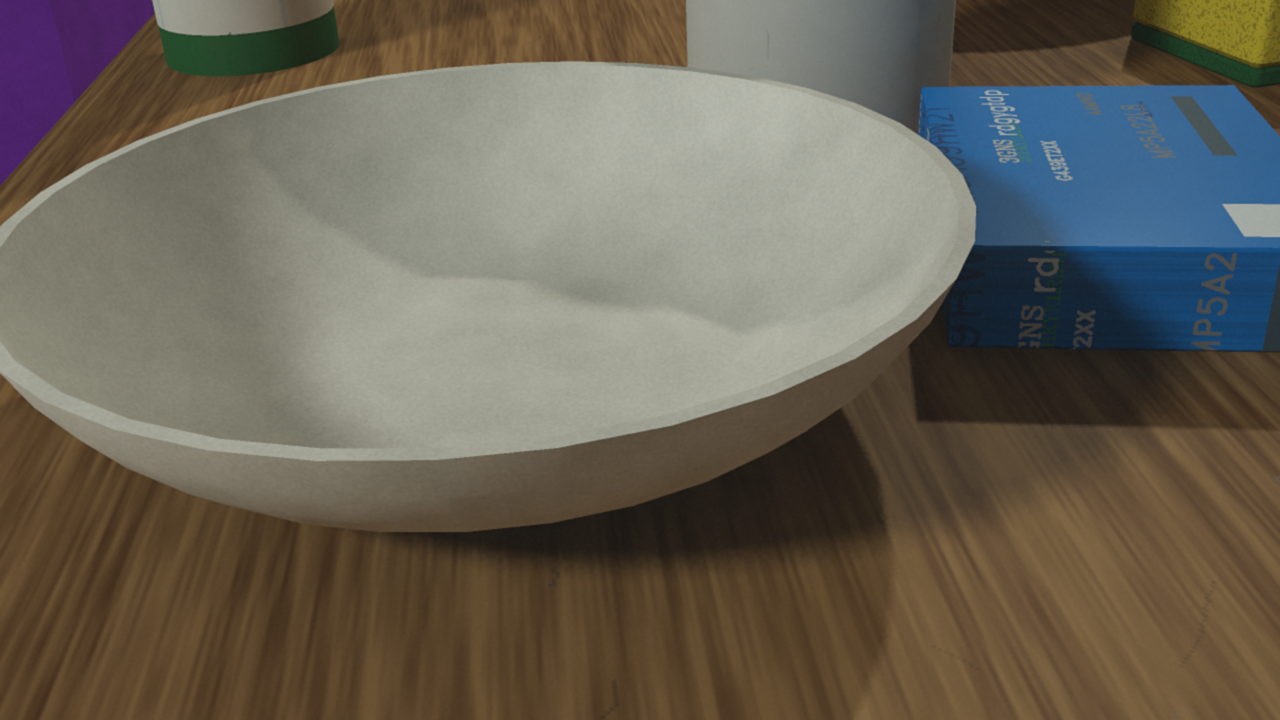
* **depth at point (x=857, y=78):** 37.7 cm
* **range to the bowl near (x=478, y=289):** 30.9 cm
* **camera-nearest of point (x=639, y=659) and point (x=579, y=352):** Point (x=639, y=659)
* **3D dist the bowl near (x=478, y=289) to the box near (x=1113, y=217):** 14.0 cm
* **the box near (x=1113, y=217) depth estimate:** 28.1 cm
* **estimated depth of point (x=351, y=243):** 31.6 cm
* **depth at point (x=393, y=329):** 29.3 cm
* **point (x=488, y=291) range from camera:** 30.8 cm
